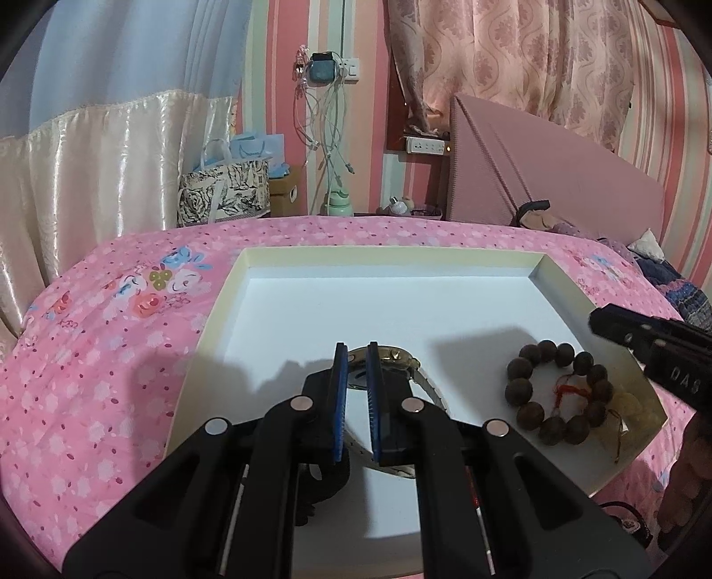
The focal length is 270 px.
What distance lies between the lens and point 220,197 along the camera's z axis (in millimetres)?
557

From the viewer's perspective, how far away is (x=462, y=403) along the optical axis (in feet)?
0.511

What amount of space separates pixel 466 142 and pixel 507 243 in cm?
68.0

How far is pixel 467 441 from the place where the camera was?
2.58 inches

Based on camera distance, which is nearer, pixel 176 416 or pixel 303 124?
pixel 176 416

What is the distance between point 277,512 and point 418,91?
41.35 inches

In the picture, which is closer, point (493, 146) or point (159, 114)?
point (159, 114)

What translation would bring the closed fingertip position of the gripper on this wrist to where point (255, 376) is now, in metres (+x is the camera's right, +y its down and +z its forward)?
(-0.066, 0.027, 0.037)

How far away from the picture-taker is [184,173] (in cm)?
52.9

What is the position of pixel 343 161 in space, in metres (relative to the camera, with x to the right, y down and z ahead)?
(-0.044, -0.445, 0.945)

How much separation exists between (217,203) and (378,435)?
2.028 ft

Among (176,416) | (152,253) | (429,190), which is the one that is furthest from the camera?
(429,190)

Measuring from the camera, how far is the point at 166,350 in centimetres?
17.2

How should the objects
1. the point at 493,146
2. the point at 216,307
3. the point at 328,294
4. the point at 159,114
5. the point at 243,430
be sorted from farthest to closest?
the point at 493,146, the point at 159,114, the point at 328,294, the point at 216,307, the point at 243,430

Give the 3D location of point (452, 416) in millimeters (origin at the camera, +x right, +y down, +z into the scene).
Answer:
(60, 82, 149)

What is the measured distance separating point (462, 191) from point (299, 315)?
0.878 m

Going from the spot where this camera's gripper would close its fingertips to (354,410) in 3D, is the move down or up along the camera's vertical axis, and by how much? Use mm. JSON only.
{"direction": "down", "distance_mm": 41}

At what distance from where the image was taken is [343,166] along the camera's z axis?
3.132 feet

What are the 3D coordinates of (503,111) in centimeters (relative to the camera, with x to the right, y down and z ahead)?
(56.7, -65.4, 78.8)

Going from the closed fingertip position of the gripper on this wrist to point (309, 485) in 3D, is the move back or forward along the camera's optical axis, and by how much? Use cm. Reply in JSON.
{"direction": "back", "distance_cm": 3.3}

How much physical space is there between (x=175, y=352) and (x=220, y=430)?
147mm

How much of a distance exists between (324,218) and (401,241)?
11.7 cm

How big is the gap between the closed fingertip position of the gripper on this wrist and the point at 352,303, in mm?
104

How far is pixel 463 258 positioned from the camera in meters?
0.263

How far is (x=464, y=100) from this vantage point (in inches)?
30.31

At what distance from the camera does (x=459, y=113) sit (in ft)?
2.577

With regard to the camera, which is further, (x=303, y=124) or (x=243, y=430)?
(x=303, y=124)
